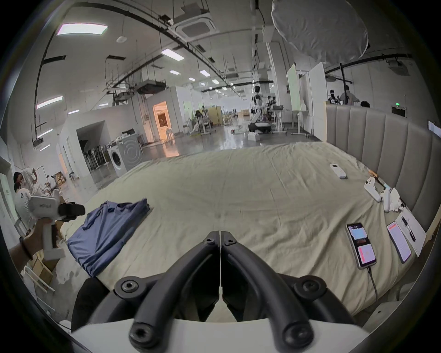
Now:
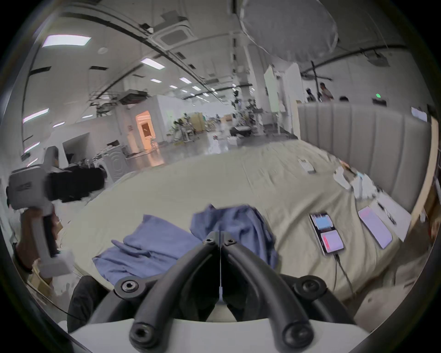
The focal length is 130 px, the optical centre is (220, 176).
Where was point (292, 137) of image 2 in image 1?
[313, 138]
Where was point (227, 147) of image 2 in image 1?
[243, 142]
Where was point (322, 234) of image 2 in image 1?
[359, 247]
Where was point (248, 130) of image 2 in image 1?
[267, 126]
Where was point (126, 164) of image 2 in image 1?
[141, 153]
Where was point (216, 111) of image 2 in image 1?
[234, 106]
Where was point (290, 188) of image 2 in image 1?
[325, 194]
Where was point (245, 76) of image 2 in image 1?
[265, 73]
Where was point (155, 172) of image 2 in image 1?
[172, 164]
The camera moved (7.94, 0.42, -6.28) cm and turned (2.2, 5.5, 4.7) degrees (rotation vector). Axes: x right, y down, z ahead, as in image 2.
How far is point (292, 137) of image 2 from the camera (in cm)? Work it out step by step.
In image 1: (313, 138)
Lens distortion: too large to triangulate
Estimated depth ≈ 304.9 cm
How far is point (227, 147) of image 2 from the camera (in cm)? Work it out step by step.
In image 1: (243, 142)
Lens distortion: small
Without the rotation = (243, 142) rotated by (-2.2, -5.5, -4.7) degrees = (228, 146)
Disparity in x = 228 − 227 = 1 px, too small to triangulate
Estimated depth ≈ 331.7 cm
